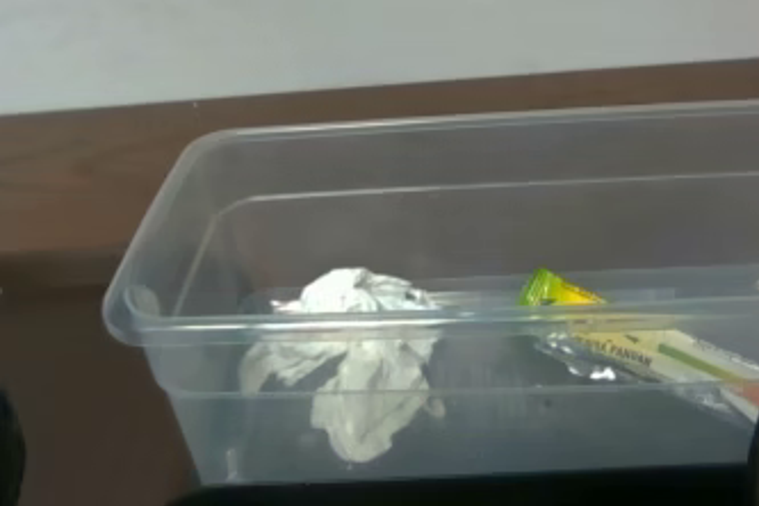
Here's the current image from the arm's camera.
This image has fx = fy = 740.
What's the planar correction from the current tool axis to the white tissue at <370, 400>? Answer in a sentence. The gripper should go 0.2 centimetres left and 8.6 centimetres down.
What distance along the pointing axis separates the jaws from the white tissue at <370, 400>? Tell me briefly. Still 11.1 centimetres.
